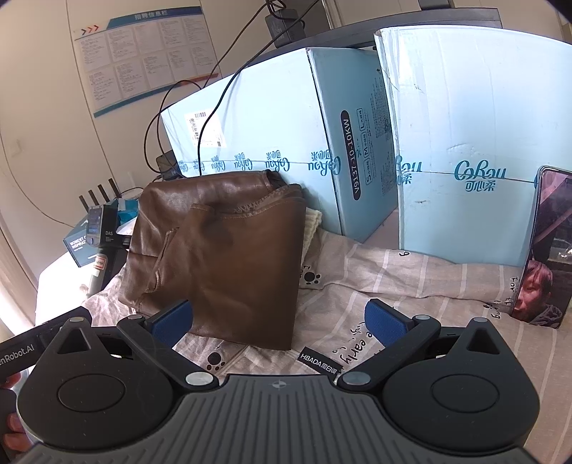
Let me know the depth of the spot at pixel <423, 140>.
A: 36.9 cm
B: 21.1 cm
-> B
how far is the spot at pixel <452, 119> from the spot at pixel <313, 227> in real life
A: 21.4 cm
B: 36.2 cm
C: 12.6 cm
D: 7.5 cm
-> A
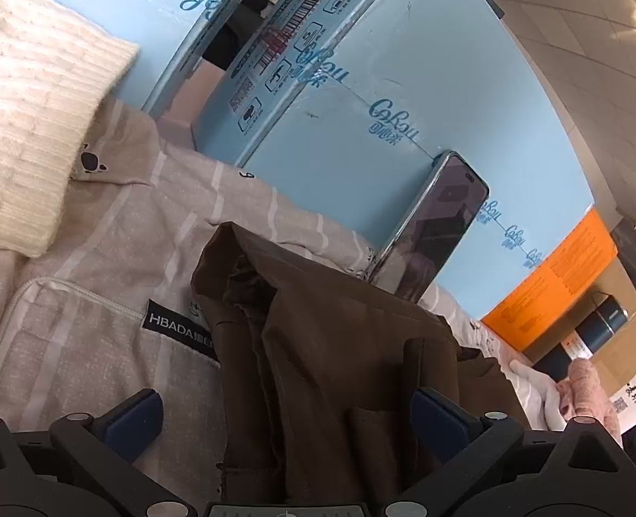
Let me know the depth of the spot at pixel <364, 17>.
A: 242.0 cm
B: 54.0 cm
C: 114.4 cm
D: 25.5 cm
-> D
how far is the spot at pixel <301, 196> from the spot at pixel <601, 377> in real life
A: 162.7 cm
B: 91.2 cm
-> B
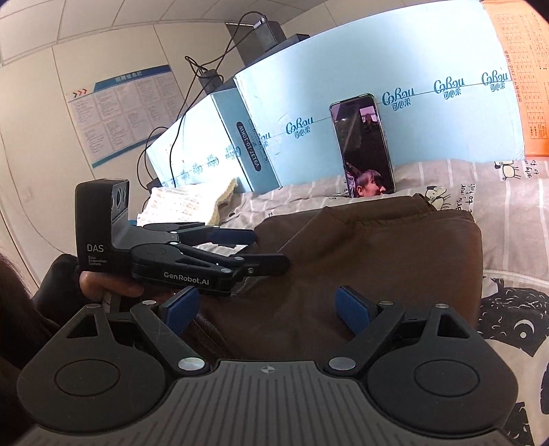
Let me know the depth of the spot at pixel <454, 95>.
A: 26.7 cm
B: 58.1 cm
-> A
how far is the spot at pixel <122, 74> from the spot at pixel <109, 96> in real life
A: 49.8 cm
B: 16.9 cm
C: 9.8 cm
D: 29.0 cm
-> D
